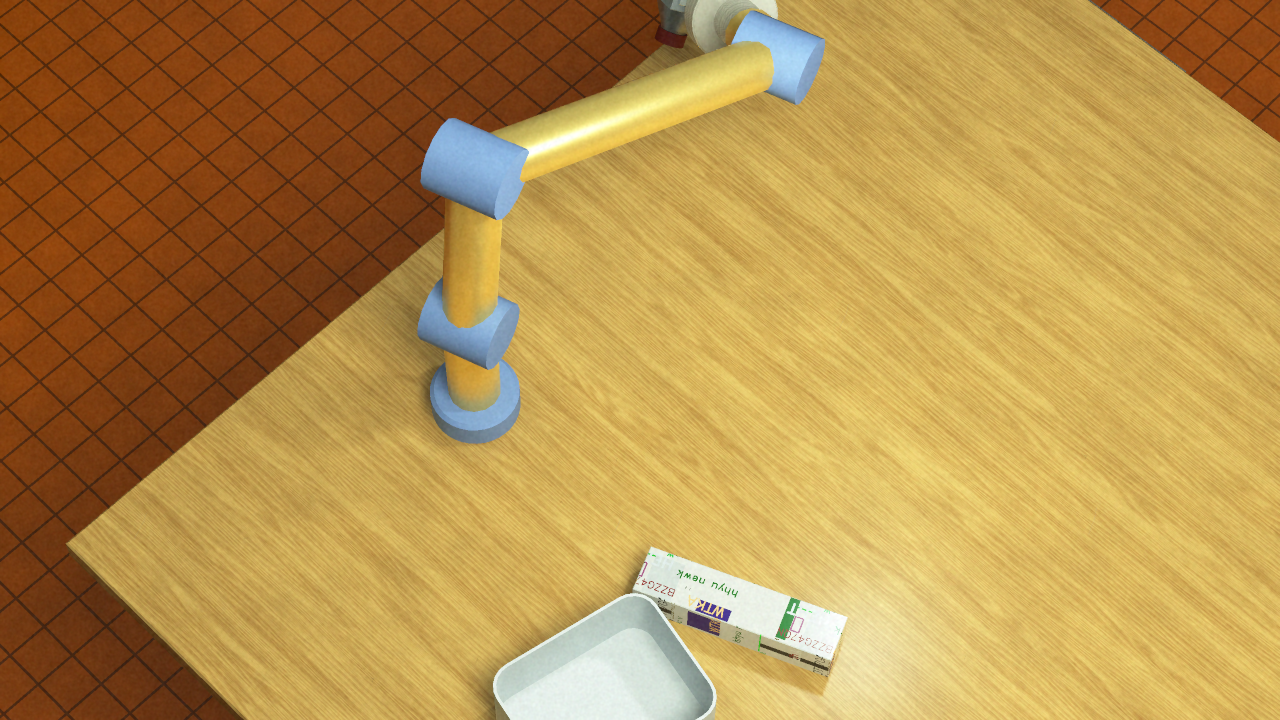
### Next: the spot at x=619, y=104 or the spot at x=1261, y=110, which is closer to the camera?
The spot at x=619, y=104.

### I'd like the distance from the camera to the box at x=742, y=611. Give it in centimeters.
247 cm.

### closer to camera: the spot at x=1031, y=287 or the spot at x=85, y=163?
The spot at x=1031, y=287.

### I'd like the distance from the camera to the spot at x=709, y=719. Give it in centimeters.
240 cm.

